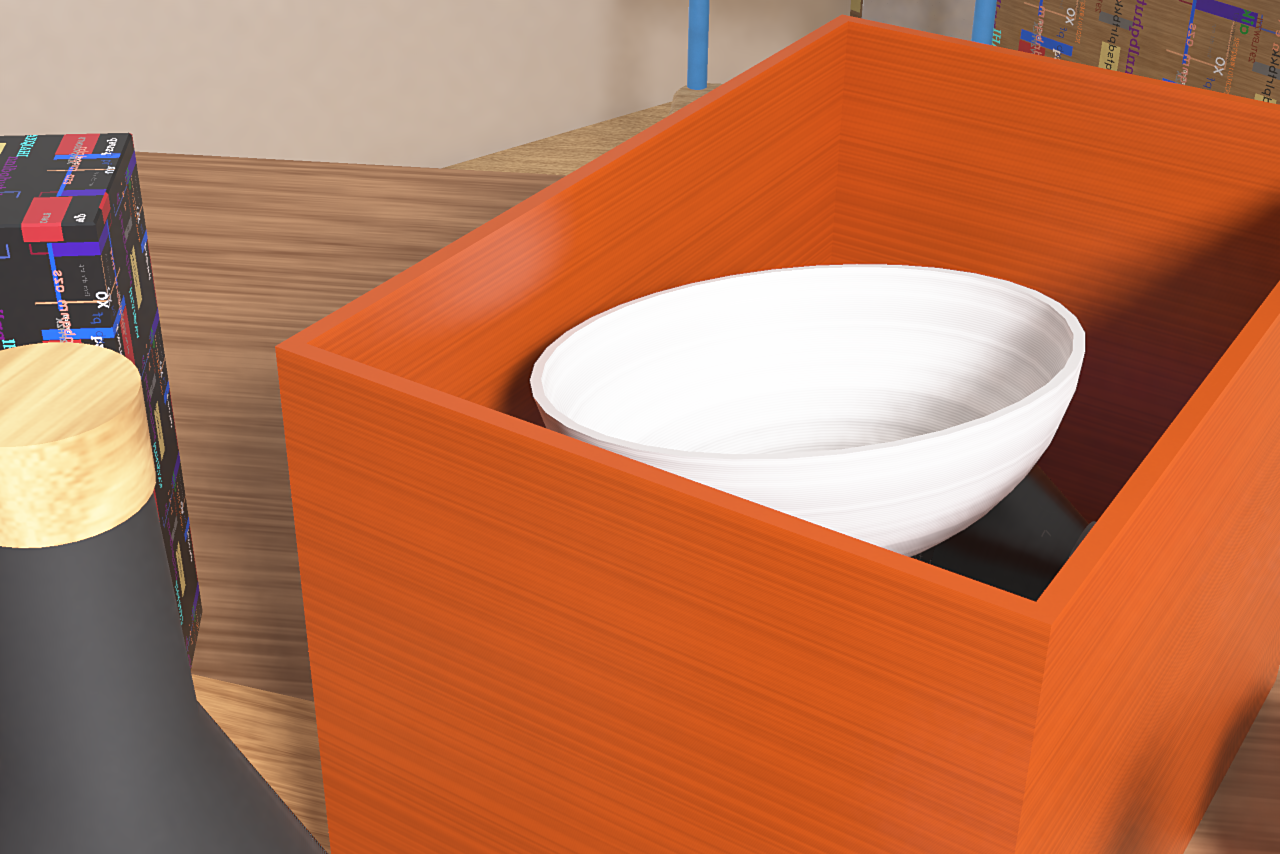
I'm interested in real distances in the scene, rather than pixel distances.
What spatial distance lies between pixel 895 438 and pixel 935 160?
0.527ft

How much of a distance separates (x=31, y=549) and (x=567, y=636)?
0.185 metres

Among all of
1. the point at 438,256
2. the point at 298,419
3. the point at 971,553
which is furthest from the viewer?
the point at 971,553

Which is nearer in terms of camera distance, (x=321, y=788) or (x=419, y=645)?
(x=419, y=645)

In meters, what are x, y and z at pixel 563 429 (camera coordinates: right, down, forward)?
(-0.019, 0.001, 0.454)

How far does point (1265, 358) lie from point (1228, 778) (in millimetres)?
228

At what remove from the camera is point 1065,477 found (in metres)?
0.682

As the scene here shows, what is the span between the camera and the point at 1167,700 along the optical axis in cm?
48.4

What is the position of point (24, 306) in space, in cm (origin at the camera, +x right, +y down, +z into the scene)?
(-18.9, -3.7, 55.3)

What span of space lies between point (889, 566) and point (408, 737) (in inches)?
6.73

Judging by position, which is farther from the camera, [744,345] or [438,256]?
[744,345]

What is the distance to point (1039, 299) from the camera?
50.1 cm

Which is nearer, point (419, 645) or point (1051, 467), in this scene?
point (419, 645)

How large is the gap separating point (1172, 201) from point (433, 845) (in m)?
0.326

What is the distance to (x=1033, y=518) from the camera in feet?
1.704

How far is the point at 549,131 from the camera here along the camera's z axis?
3512mm

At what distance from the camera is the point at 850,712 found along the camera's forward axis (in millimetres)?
386

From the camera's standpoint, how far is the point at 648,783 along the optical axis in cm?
43.3

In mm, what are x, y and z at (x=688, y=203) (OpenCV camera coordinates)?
(16, -73, 585)

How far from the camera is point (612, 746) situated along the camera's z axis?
43.4 centimetres

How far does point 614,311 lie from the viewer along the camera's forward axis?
1.744 ft

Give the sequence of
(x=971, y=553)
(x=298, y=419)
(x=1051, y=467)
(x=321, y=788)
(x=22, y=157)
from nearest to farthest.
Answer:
(x=298, y=419) < (x=971, y=553) < (x=22, y=157) < (x=321, y=788) < (x=1051, y=467)

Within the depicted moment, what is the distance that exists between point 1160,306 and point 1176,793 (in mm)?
176
